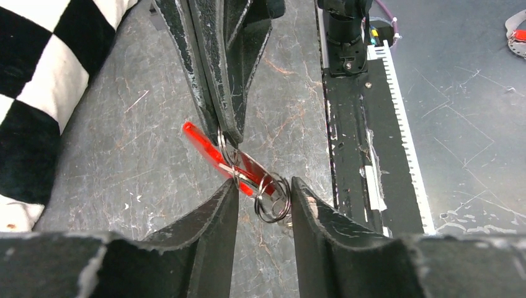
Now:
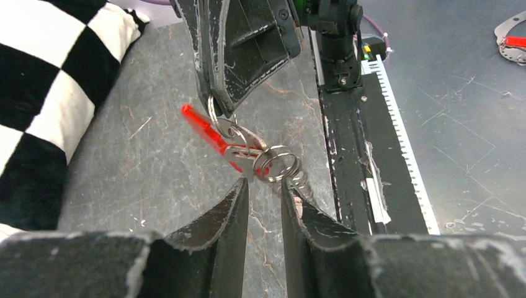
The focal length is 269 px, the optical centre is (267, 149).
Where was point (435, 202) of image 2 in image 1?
[431, 192]
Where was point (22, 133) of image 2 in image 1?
[12, 100]
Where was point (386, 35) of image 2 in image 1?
[395, 19]
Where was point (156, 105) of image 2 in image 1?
[154, 79]
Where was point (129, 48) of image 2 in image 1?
[126, 15]
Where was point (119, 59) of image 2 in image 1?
[115, 27]
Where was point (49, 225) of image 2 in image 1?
[43, 196]
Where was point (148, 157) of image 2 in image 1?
[145, 132]
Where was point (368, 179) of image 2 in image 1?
[367, 167]
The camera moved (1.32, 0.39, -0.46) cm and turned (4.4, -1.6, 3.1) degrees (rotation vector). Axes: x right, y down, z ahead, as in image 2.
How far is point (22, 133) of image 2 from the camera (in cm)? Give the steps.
In image 1: (12, 100)
Lens distortion: small
With the camera's turn undone = (12, 100) rotated by (-4.4, 1.6, -3.1) degrees = (26, 135)
Shift in x = 26 - 22 = 4 px, too small to triangulate
Depth ≈ 44.8 cm
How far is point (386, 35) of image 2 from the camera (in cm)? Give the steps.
In image 1: (395, 19)
Lens distortion: small
With the camera's turn undone = (395, 19) rotated by (-4.4, 1.6, -3.1) degrees = (393, 35)
Shift in x = 393 - 386 = 7 px, too small to triangulate
Depth ≈ 55.0 cm
